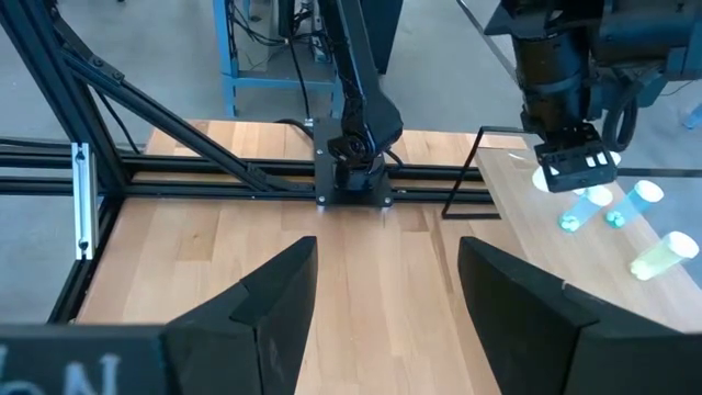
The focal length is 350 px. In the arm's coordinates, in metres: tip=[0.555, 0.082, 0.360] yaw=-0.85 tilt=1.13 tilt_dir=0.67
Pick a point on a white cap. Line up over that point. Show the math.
White cap: at (649, 191)
Going straight down, the gripper lands: below the picture
Offset right in the picture ≈ 0.354 m
Offset up in the picture ≈ 0.216 m
Picture right, in the arm's axes = (cos(yaw), sin(yaw)) = (cos(-0.85), sin(-0.85)) = (0.660, -0.751)
Picture up, in the arm's axes = (-sin(yaw), cos(yaw)) = (0.751, 0.660)
Move = offset right × picture right + offset up × picture up = 0.354 × (0.660, -0.751) + 0.216 × (0.751, 0.660) = (0.396, -0.123) m
New position = tip + move = (0.555, 0.082) + (0.396, -0.123) = (0.951, -0.041) m
Distance to move = √(0.396² + (-0.123)²) = 0.415 m
Lined up before the move (within 0.02 m)? 0.415 ≥ 0.02, so no
